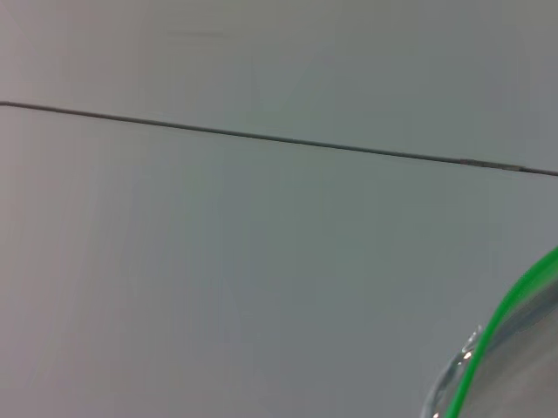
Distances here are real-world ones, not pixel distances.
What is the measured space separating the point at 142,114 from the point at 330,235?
17.0 cm

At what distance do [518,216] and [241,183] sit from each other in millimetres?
193

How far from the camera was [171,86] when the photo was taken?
40.8 cm

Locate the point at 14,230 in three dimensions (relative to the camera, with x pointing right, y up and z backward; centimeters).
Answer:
(-18.7, -1.4, -38.8)

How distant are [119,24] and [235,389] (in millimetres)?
288

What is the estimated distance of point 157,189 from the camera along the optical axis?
1.280 feet

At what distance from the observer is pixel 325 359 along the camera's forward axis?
1.148ft

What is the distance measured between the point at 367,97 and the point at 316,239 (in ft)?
0.37

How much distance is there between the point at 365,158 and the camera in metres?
0.38

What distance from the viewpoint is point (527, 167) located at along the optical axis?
37.3 centimetres

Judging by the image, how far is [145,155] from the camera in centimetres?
39.6

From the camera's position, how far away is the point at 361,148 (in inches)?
15.35

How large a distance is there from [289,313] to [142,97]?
19.8 cm

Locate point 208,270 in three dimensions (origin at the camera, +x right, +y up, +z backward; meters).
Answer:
(-0.045, -0.042, -0.373)

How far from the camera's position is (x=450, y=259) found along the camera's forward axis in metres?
0.36

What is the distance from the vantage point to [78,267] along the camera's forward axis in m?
0.38

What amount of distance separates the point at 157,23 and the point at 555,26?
11.64 inches

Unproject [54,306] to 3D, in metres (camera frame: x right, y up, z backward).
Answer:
(-0.152, -0.066, -0.373)
